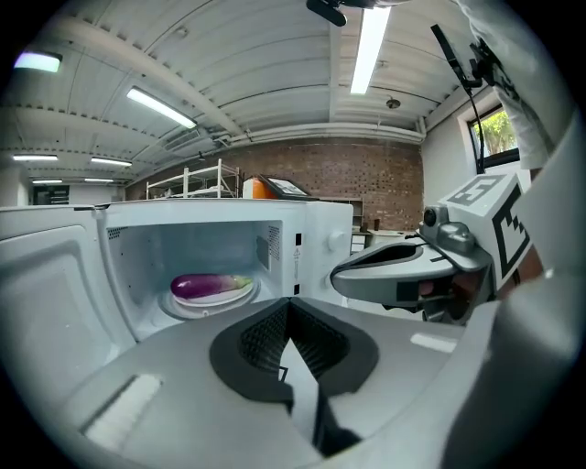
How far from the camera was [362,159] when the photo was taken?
2.297 m

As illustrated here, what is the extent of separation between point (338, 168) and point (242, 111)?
6.880 feet

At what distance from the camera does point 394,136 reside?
185.1 cm

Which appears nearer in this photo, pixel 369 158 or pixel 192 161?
pixel 369 158

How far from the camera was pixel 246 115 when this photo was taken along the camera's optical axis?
2109 millimetres

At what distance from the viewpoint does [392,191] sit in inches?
88.96

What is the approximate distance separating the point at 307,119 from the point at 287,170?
1.132 metres

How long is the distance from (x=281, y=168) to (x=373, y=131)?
1844 mm

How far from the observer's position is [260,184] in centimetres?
33.7

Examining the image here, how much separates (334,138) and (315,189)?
3.587 ft

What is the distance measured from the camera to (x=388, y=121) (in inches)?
75.33

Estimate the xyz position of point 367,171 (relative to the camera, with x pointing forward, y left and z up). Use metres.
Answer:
(2.311, -1.434, 1.181)

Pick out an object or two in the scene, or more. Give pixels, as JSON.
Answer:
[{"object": "purple eggplant", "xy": [206, 286]}, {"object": "white plate", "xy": [220, 299]}]

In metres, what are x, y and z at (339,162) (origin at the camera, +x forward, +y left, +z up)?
(2.399, -0.900, 1.363)

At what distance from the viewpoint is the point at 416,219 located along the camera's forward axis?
220.4 centimetres

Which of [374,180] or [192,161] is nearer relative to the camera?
[374,180]

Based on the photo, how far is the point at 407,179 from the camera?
2.146 m
